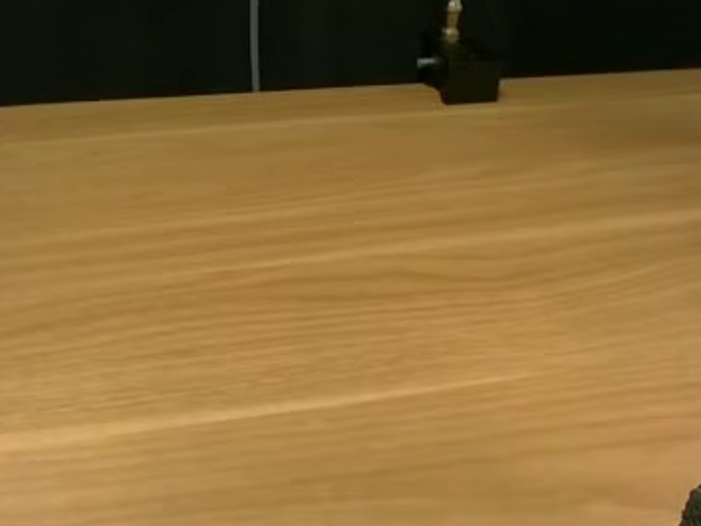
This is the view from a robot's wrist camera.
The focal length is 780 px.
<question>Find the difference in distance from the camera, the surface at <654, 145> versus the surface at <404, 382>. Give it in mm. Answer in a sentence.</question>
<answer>It's 223 millimeters farther away.</answer>
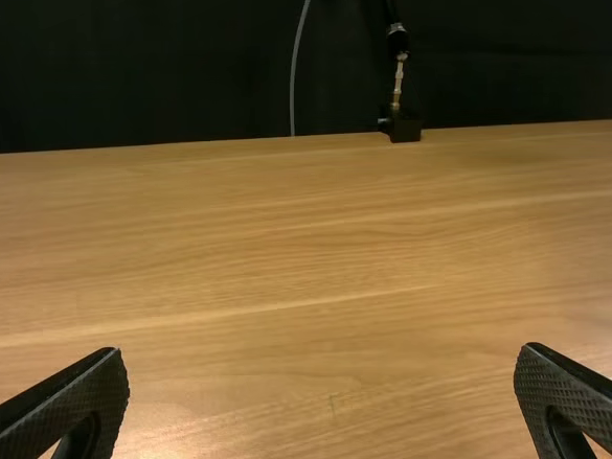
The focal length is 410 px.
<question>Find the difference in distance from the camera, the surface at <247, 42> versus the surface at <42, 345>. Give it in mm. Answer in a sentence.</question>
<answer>It's 323 millimeters farther away.</answer>
